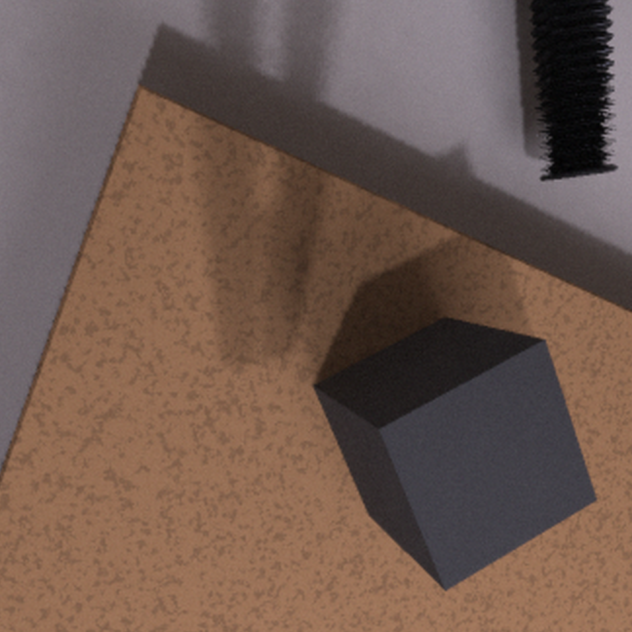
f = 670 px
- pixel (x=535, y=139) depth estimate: 205 millimetres.
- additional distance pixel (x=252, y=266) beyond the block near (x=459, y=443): 21 millimetres.
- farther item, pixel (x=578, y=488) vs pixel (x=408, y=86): Pixel (x=408, y=86).
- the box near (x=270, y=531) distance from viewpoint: 156 millimetres.
